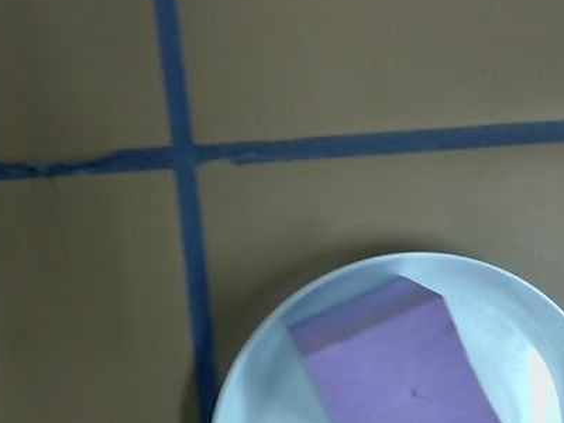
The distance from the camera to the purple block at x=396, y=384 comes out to 10 in.
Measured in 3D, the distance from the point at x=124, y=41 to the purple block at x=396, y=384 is 7 in.
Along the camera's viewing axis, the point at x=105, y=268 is 12 in out.
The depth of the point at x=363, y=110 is 12 in.
